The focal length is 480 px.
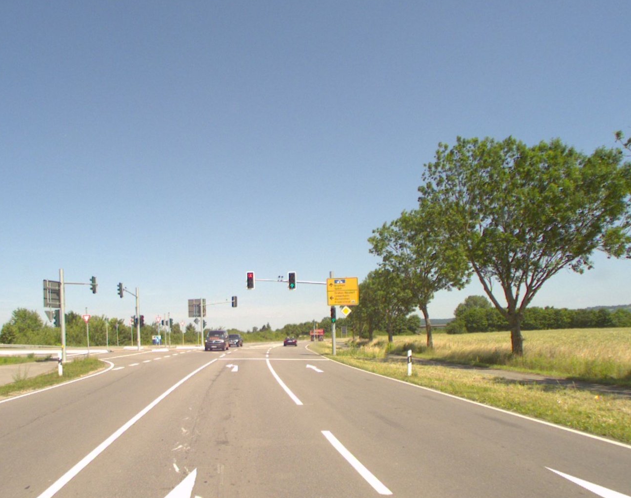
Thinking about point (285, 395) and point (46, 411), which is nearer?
point (46, 411)

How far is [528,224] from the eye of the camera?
2913 centimetres

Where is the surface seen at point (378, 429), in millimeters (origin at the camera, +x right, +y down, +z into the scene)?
(985, 2853, 7634)

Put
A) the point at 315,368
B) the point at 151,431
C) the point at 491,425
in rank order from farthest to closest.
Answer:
1. the point at 315,368
2. the point at 491,425
3. the point at 151,431

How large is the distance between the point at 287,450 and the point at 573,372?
1962 centimetres

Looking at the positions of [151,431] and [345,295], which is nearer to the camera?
[151,431]

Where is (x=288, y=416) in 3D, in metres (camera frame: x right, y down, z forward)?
(-0.51, 3.05, 8.59)

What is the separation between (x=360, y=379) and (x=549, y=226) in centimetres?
1331

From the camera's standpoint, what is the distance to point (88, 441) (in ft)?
20.0

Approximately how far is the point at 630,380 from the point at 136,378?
54.9ft

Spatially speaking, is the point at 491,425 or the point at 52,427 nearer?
the point at 52,427

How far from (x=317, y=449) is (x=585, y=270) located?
28.4 metres

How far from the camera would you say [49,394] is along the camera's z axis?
11302 millimetres

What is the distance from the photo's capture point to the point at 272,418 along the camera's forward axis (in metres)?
8.29

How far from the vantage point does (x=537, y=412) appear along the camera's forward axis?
1007 cm

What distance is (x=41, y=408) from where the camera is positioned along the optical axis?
911cm

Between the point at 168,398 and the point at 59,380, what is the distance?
22.7 ft

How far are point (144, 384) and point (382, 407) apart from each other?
7726 mm

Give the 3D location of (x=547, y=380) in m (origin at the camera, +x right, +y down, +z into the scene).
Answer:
(8.28, 4.89, 19.02)

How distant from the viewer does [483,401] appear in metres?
11.6

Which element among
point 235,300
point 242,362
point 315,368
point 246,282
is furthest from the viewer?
point 235,300

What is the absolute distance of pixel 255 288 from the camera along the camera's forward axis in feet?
118

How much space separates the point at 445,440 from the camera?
7065 millimetres
